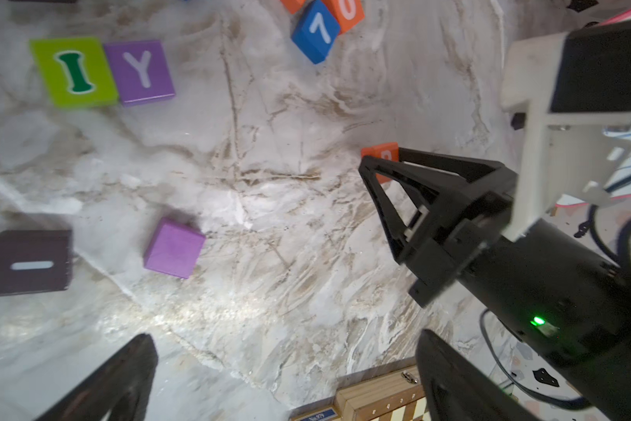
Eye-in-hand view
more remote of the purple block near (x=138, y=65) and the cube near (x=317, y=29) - The cube
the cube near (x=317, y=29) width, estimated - 3.1 cm
